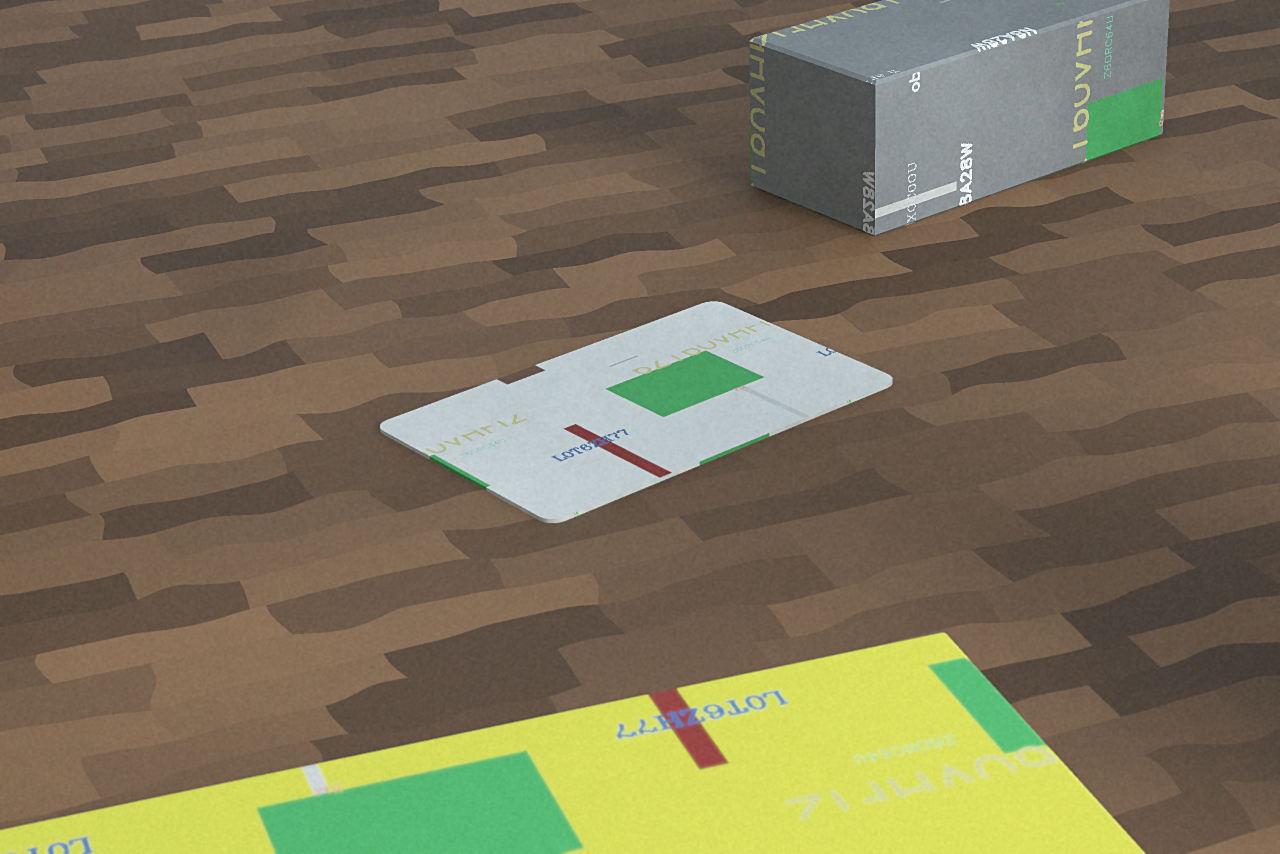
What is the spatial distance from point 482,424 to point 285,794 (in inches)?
8.78

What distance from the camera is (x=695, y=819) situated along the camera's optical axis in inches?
12.36

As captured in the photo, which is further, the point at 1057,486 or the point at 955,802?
the point at 1057,486

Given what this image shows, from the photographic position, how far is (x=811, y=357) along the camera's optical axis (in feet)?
1.845

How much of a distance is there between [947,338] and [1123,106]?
114mm

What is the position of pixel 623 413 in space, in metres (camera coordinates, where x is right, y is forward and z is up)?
(-0.003, 0.542, 0.003)

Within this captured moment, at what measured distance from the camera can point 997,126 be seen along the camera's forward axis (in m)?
0.632

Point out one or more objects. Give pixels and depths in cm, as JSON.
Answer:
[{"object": "box", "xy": [949, 101], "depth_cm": 61.9}]

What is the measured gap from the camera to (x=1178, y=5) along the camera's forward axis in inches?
29.82

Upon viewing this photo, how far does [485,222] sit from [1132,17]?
0.505 ft

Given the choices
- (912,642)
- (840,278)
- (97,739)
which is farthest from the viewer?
(840,278)

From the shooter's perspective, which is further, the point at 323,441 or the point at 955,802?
the point at 323,441

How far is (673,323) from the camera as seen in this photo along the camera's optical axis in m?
0.579

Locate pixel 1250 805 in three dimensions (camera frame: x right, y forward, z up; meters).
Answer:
(0.089, 0.419, -0.055)

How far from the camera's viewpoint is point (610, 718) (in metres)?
0.333

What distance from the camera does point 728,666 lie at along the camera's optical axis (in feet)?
1.506

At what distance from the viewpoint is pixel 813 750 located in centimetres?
32.6

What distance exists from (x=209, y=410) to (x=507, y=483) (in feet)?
0.226
